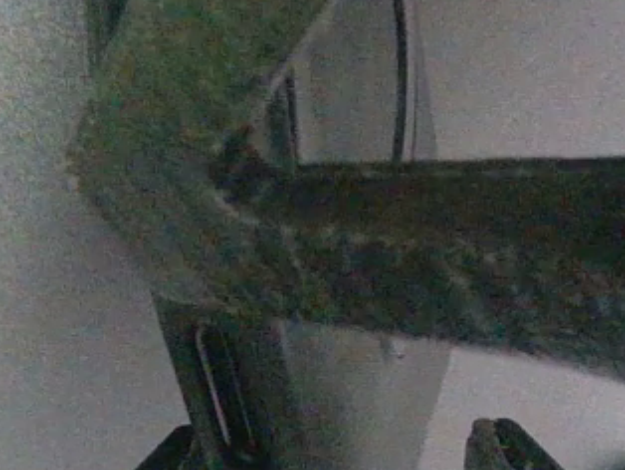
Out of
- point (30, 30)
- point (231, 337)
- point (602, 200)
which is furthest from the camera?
point (30, 30)

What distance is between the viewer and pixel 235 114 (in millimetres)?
44

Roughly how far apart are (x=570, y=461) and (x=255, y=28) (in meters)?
0.204

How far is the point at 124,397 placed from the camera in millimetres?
144

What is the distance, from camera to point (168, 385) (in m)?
0.147

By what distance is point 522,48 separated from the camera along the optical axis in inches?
5.72

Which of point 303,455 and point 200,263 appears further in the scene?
point 303,455

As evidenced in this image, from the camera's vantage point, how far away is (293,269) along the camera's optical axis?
0.163 ft

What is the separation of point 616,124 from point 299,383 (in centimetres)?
11.9

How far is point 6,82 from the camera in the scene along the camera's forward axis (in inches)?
4.35

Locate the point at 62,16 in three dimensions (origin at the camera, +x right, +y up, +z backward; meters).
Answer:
(-0.036, 0.031, -0.109)

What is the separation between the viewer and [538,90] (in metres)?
0.152

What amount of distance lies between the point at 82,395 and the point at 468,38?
3.70 inches

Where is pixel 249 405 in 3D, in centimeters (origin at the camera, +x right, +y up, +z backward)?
(-0.6, -1.6, -7.3)

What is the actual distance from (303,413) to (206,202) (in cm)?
3.3

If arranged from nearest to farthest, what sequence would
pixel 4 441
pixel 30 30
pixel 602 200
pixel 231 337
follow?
pixel 602 200 < pixel 231 337 < pixel 30 30 < pixel 4 441

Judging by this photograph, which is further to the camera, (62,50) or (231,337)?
(62,50)

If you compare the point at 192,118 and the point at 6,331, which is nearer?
the point at 192,118

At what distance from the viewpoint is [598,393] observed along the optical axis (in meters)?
0.207

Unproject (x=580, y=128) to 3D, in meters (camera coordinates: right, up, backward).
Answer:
(0.056, 0.022, -0.161)

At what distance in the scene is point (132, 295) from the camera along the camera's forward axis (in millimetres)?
135
